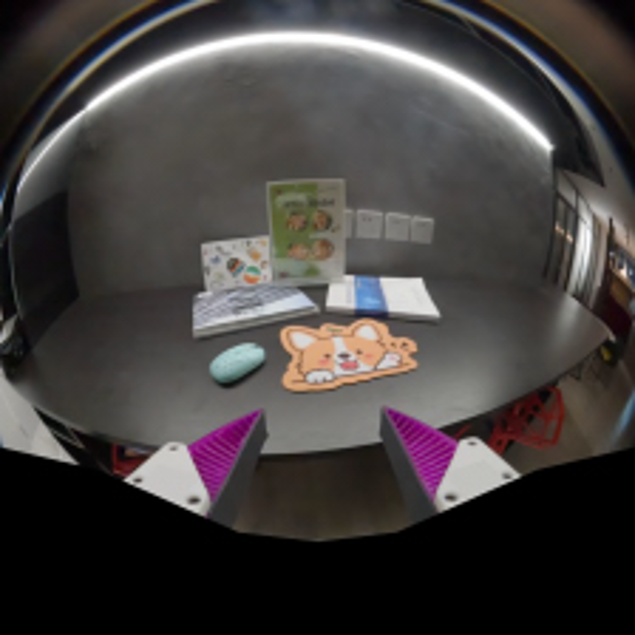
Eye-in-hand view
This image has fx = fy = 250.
How far is the dark table at pixel (114, 355) from me, looking through this camera (mm)? Number only.
413
Does the surface at (151, 228) appear deeper in the image than the corgi-shaped mat at pixel (350, 355)?
Yes
I'd like to know which is nearer the camera: the surface at (267, 514) or the surface at (134, 432).
surface at (134, 432)
Which has the larger distance to the camera, the surface at (350, 120) or the surface at (143, 409)?
surface at (350, 120)
Estimate the camera's range to the surface at (256, 109). Use mm. Number only.
522
Depth of the surface at (279, 304) from the viewer (mm)? Number only.
622
